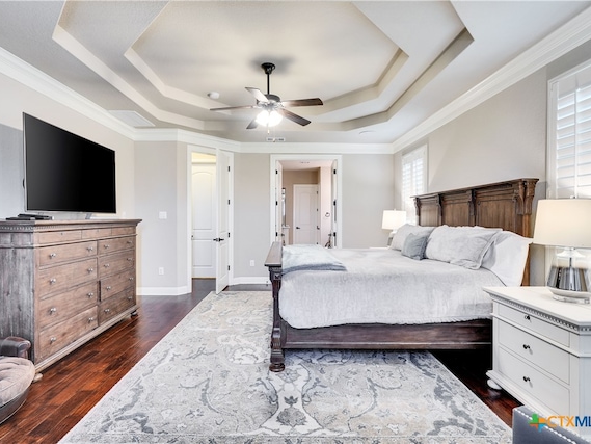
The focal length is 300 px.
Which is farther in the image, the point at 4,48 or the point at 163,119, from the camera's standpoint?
the point at 163,119

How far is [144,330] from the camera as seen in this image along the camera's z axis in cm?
320

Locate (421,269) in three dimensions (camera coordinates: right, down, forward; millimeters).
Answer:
(1043, 398, 2578)

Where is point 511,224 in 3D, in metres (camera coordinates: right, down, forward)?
(1.83, 0.02, 2.66)

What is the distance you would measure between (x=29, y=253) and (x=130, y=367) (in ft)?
3.75

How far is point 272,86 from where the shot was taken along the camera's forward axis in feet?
12.1

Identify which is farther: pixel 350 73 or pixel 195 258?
pixel 195 258

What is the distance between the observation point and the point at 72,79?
9.40 ft

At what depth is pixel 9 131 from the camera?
2.50 m

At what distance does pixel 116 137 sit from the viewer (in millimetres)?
4179

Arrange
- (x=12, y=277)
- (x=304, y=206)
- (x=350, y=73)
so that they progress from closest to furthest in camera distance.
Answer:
(x=12, y=277) < (x=350, y=73) < (x=304, y=206)

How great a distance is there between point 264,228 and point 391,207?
7.72 ft

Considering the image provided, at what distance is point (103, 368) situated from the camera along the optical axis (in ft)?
7.76

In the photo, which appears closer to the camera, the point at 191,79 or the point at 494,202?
the point at 494,202

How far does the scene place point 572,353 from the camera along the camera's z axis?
1.60 m

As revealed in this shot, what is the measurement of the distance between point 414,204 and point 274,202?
2.35 m

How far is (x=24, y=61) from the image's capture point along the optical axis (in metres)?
2.53

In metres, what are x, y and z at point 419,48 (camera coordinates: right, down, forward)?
(1.05, -1.48, 2.64)

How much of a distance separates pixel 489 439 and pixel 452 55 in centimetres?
276

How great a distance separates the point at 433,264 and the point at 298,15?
2.39 m

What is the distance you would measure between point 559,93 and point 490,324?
181 centimetres

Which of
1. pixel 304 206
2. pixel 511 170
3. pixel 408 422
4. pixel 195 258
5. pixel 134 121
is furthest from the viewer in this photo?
pixel 304 206

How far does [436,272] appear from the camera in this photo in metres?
2.48
